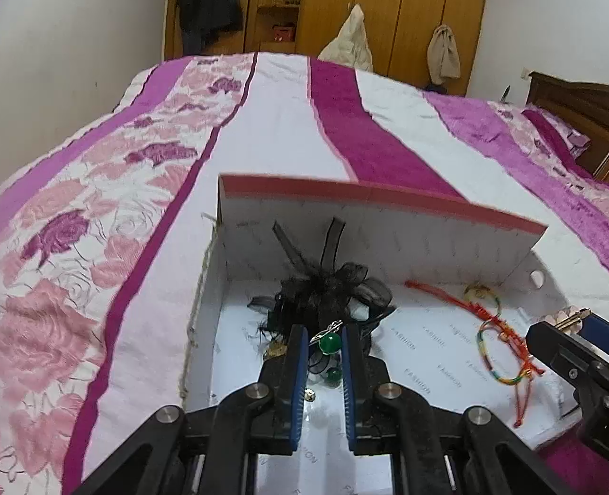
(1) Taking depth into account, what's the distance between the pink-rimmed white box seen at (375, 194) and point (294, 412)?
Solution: 5.6 in
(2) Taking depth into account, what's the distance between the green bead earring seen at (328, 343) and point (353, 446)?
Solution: 2.3 in
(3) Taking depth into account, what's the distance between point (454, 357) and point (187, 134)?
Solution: 20.2 in
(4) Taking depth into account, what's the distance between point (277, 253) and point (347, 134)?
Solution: 17.3 in
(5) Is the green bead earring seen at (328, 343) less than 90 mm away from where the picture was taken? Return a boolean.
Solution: false
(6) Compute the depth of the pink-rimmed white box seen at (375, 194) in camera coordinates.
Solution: 7.0 in
